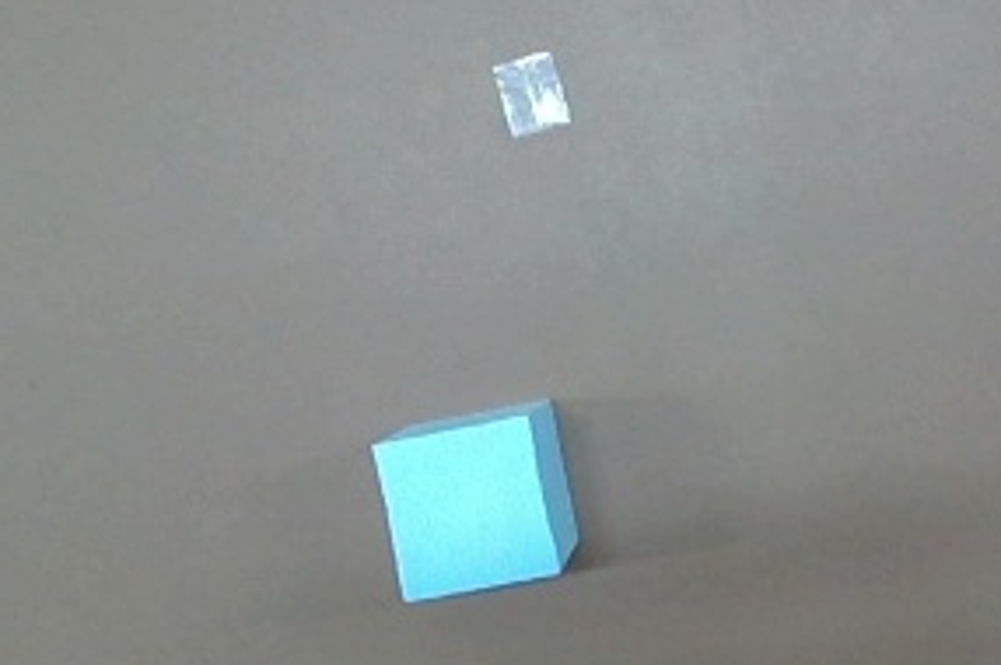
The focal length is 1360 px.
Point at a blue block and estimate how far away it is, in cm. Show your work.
Location: (481, 509)
Opposite edges: (460, 416), (494, 584)
Size in pixels = √((494 - 460)² + (584 - 416)²) = 171 px
Actual size ≈ 6.4 cm
Depth = focal length × actual size / size in pixels = 1360 × 6.4 / 171 = 50.9 cm
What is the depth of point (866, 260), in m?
0.544
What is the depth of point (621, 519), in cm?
55.4
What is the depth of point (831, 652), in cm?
55.7
